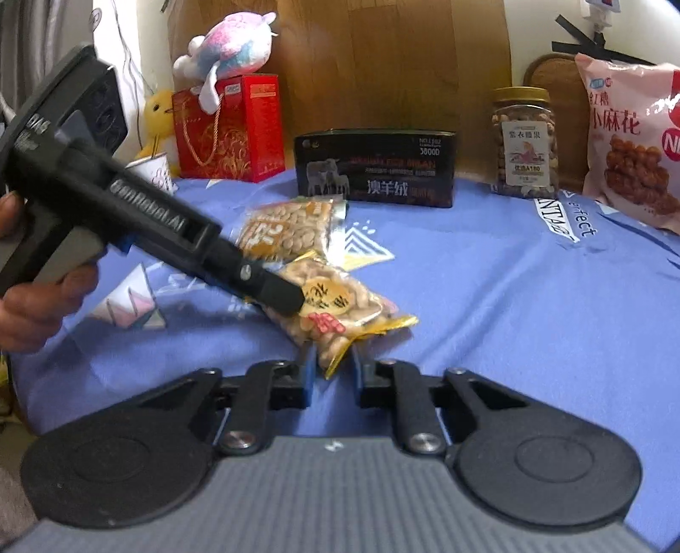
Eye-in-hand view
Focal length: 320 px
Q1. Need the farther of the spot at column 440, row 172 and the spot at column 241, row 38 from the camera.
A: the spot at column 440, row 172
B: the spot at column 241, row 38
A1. B

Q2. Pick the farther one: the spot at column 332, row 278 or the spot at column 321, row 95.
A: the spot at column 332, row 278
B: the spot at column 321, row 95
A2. B

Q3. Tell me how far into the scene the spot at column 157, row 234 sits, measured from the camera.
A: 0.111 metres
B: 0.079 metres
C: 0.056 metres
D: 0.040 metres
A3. A

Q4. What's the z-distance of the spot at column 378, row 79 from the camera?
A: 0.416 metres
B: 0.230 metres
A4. A

